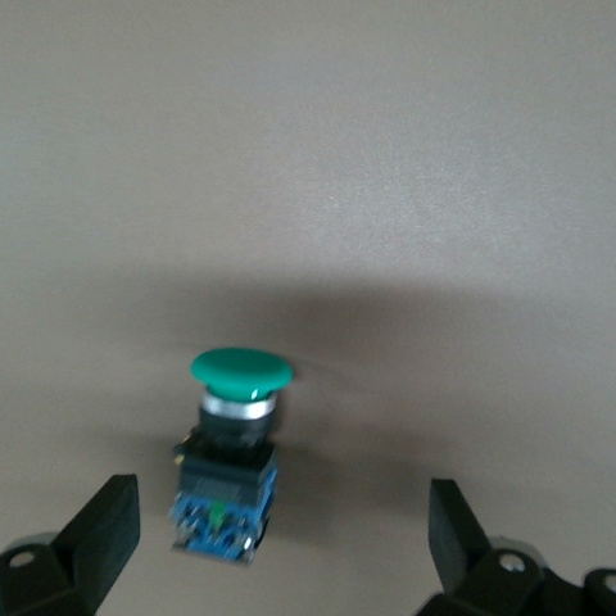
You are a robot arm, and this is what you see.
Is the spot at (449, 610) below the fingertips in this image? yes
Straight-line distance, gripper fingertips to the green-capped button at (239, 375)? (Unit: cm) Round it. approximately 5 centimetres
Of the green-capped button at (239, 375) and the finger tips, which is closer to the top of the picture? the green-capped button at (239, 375)
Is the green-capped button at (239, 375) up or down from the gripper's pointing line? up
